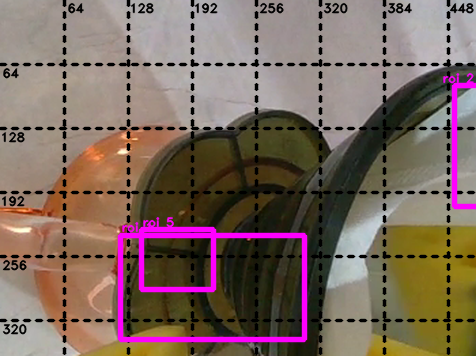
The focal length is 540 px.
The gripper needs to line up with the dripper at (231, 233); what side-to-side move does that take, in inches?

0.2 inches to the left.

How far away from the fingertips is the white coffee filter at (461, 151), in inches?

Approx. 2.1 inches.

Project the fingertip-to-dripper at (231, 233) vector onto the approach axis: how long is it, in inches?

Approx. 2.6 inches.

